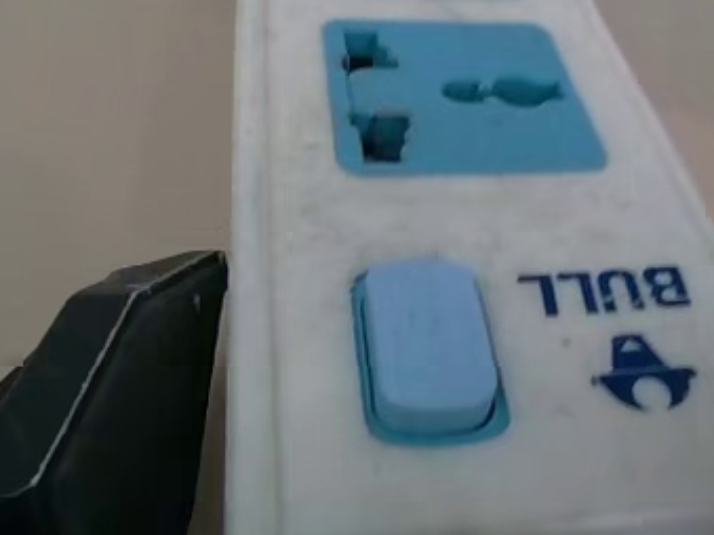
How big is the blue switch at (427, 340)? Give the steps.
True span ~ 1.8 cm
Edge pixels: (418, 260), (439, 442)
Apparent span = sqrt((439 - 418)**2 + (442 - 260)**2) = 183 px
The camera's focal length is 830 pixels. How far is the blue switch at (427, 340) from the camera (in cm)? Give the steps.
Distance from the camera = focal length * true span / apparent span = 830 * 1.8 / 183 = 8.2 cm
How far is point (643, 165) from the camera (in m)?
0.100
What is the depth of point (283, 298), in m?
0.078
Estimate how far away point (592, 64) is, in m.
0.117
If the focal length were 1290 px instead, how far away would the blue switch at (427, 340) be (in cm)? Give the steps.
Distance from the camera = focal length * true span / apparent span = 1290 * 1.8 / 183 = 12.7 cm
